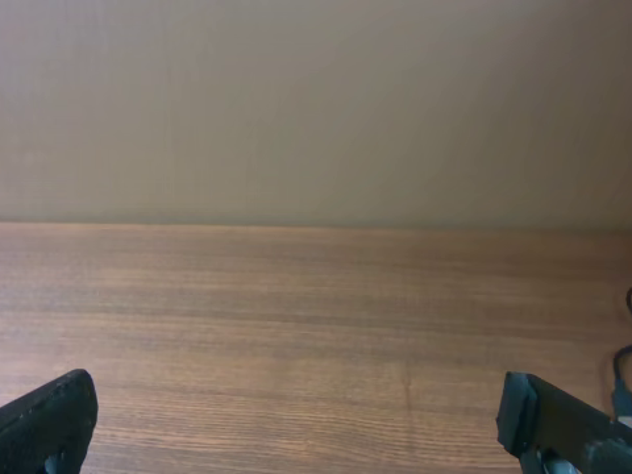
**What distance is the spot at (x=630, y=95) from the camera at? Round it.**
56 cm

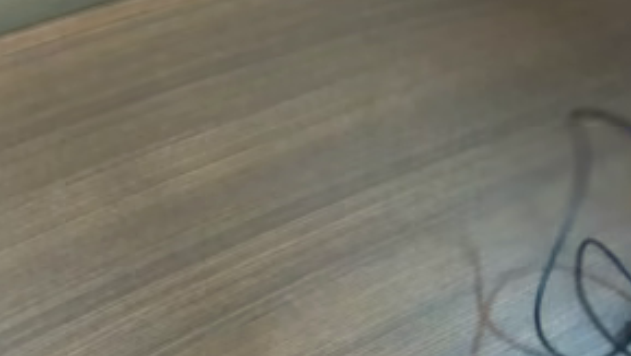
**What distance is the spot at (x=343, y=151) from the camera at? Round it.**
55 cm

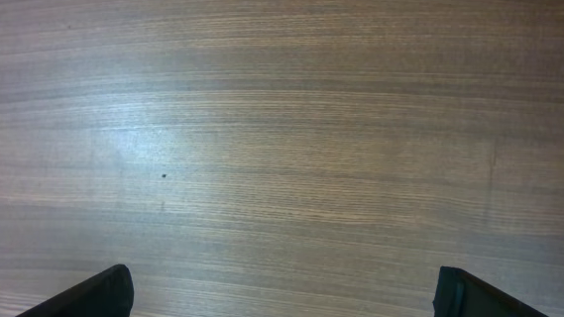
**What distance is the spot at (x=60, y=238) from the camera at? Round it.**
42 cm

